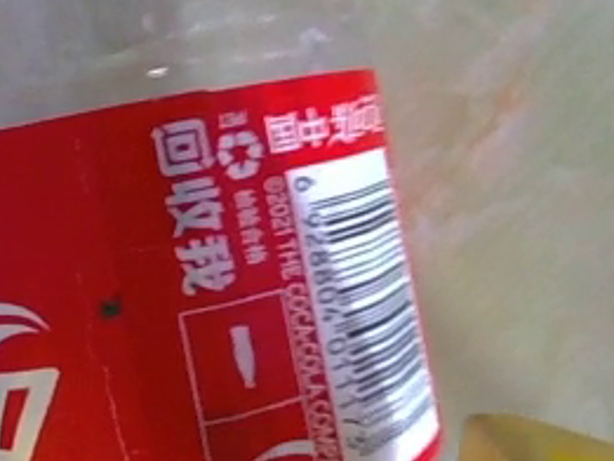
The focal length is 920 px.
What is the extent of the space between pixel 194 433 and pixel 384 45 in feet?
0.262

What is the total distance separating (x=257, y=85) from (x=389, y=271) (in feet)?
0.087

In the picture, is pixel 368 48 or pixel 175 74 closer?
pixel 175 74

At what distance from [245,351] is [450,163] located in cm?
7.0

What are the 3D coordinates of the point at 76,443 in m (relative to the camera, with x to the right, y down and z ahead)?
(-0.023, 0.021, 0.092)

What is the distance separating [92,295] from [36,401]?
1.3 cm

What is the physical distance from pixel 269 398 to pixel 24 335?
25mm

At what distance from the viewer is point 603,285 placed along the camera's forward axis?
155mm

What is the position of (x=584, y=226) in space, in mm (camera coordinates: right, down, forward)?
(43, -1, 153)

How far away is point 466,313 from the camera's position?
0.507 ft

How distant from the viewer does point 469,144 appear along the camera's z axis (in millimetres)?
152

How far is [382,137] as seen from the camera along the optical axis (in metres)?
0.110

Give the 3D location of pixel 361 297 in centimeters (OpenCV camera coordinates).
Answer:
(0.5, 0.7, 10.1)

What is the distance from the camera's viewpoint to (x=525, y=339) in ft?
0.509

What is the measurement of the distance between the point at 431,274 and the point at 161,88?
7.4cm

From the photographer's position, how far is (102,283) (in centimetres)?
9.0

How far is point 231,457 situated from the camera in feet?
0.304

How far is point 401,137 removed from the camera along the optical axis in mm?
151

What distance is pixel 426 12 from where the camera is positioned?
149mm
